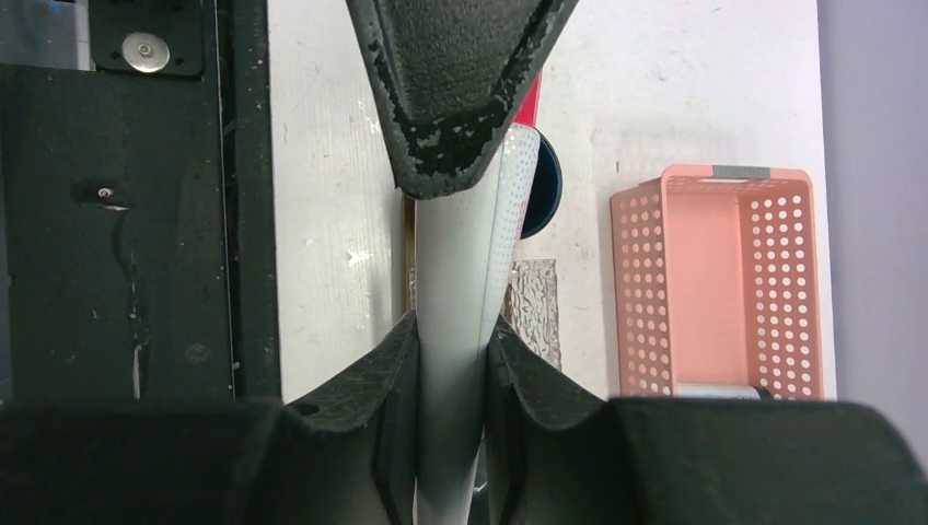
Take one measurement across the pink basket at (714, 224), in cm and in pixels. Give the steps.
Actual size ≈ 21.8 cm
Edge pixels: (616, 289), (815, 278)
Size in the image = sqrt((815 - 616)^2 + (289 - 278)^2) = 199 px
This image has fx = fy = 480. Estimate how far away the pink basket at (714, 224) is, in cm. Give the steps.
Depth = focal length * actual size / size in the image = 480 * 21.8 / 199 = 52.6 cm
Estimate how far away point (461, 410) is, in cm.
11.5
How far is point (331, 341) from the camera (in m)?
0.395
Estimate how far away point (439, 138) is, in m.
0.076
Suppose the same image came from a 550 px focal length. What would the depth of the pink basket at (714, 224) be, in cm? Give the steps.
Depth = focal length * actual size / size in the image = 550 * 21.8 / 199 = 60.3 cm
